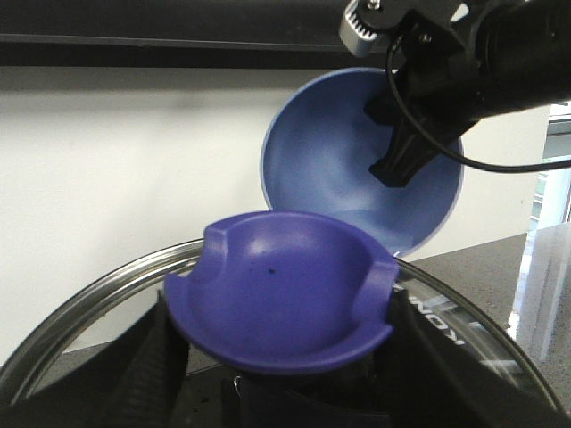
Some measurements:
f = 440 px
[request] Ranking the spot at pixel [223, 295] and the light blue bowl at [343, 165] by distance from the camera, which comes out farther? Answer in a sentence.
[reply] Of the spot at pixel [223, 295] and the light blue bowl at [343, 165], the camera is farther from the light blue bowl at [343, 165].
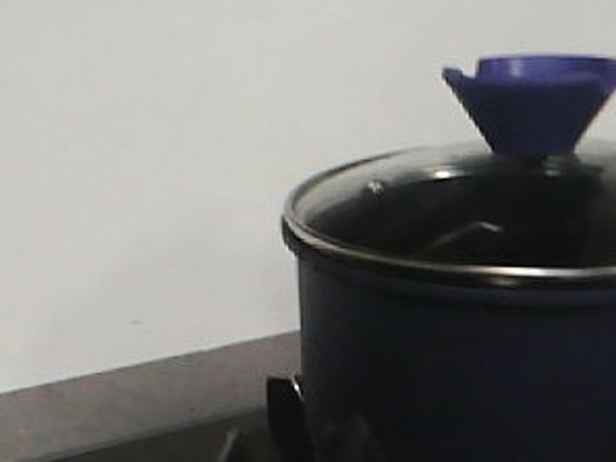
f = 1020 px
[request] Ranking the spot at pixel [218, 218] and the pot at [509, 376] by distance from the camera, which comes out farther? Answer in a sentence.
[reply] Of the spot at pixel [218, 218] and the pot at [509, 376], the camera is farther from the spot at pixel [218, 218].
